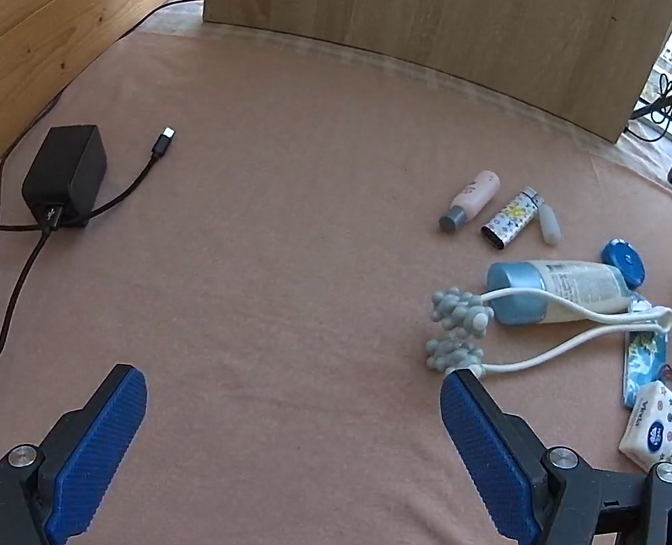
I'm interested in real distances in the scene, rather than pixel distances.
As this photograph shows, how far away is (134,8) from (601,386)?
598 mm

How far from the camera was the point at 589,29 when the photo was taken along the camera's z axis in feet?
1.176

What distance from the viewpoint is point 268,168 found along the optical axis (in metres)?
0.298

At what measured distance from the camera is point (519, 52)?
400 mm

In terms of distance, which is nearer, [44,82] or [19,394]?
[19,394]

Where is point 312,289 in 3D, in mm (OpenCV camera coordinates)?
(-14, 10, 252)

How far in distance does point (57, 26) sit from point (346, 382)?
38.7cm

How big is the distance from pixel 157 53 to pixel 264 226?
26.1 cm

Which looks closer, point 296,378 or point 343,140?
point 296,378

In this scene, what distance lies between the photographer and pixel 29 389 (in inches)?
7.10

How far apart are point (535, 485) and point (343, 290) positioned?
194mm

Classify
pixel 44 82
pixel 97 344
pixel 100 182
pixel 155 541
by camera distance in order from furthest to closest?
pixel 44 82 → pixel 100 182 → pixel 97 344 → pixel 155 541

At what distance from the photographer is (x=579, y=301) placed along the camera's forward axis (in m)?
0.258

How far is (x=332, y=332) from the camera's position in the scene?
9.44 inches

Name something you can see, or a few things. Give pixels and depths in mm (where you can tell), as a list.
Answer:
- massager [461, 333]: 209 mm
- tissue pack [659, 424]
- black charger [64, 173]: 212 mm

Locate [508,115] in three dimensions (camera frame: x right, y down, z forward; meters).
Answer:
(0.196, -0.172, 0.414)

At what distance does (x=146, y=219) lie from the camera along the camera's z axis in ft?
0.835

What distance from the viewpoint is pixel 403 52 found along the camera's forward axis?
0.425 metres
